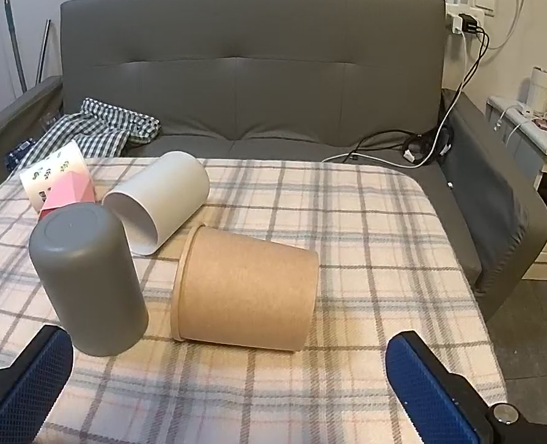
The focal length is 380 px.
Prompt: Please identify which of pixel [439, 321] and pixel [491, 372] is nearest the camera.
Response: pixel [491, 372]

Prompt: Tell me the distance from the viewpoint to pixel [125, 211].
Response: 34.8 cm

Prompt: Please determine how far apart pixel [125, 211] and pixel [143, 249] are.
Response: 4.2 cm

Prompt: Compute the norm of the vector from pixel [157, 292] to pixel [328, 305].
Response: 14.5 cm

Prompt: what depth is pixel [14, 247] at
Response: 34.0 cm

Prompt: How far from the camera would you say pixel [328, 305] is?
Response: 30.6 cm

Prompt: please estimate depth for pixel [143, 249]
Response: 34.5 cm

Prompt: So how far away from us is pixel [157, 292] in this picture?
Response: 30.7 cm

